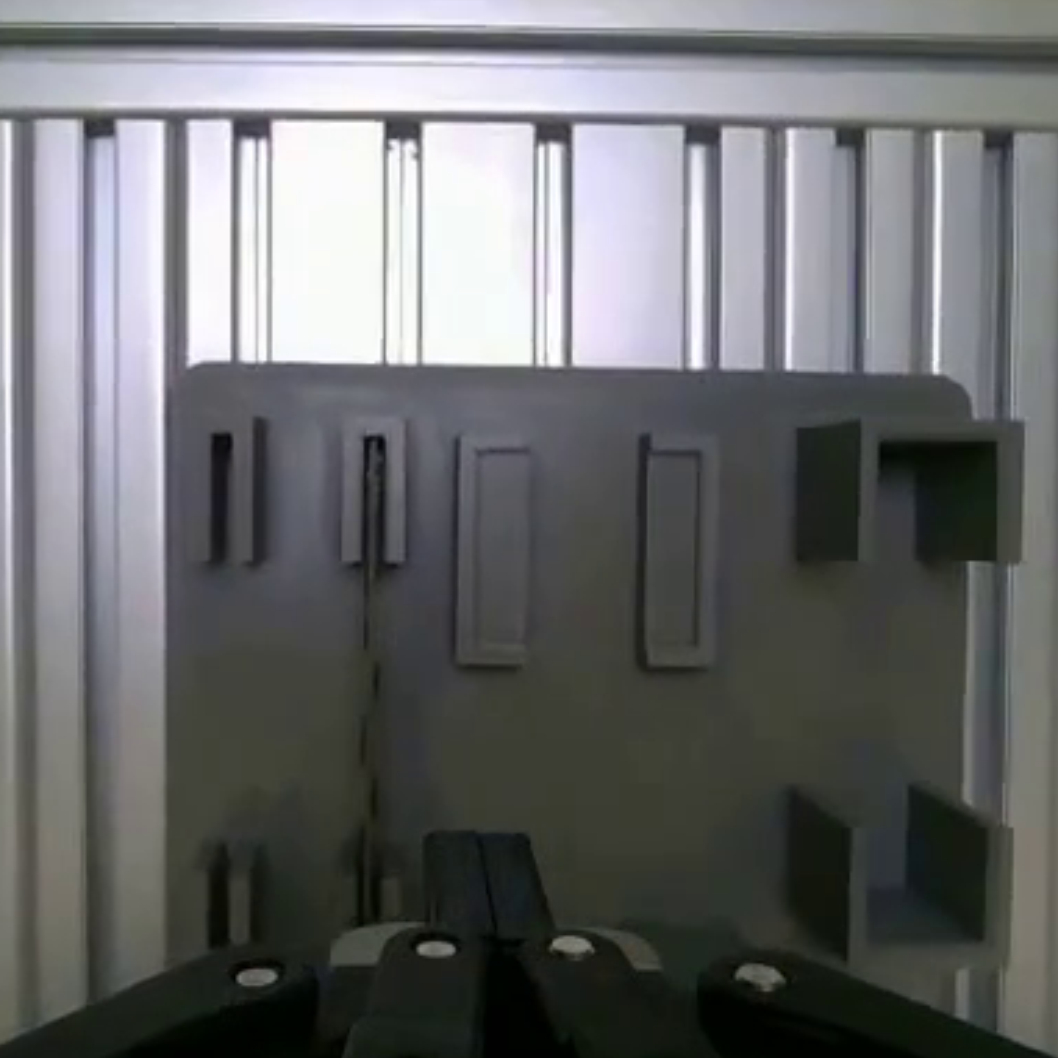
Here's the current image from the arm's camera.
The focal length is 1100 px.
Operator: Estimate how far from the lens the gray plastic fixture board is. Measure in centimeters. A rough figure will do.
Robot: ~27 centimetres.
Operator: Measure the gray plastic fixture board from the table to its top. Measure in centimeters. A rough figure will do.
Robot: ~5 centimetres.
